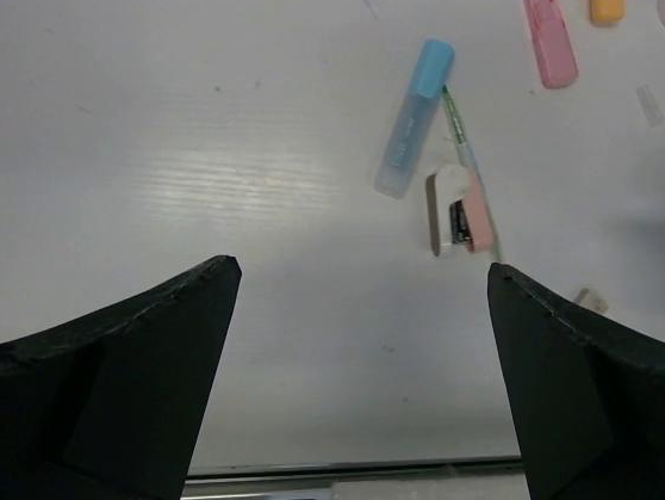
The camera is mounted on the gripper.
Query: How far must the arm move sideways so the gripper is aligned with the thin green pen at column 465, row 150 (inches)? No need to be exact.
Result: It comes to 3 in right.
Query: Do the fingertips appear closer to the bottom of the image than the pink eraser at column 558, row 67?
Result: Yes.
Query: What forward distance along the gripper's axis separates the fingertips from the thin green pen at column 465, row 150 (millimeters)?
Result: Still 177 mm.
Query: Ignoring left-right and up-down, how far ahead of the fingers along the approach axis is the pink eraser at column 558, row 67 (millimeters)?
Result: Approx. 229 mm.
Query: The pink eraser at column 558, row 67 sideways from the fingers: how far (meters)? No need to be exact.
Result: 0.14 m right to line up with the pink eraser at column 558, row 67.
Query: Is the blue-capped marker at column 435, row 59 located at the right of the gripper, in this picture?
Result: Yes.
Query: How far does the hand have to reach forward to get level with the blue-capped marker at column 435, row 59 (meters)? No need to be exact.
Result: It's 0.22 m.
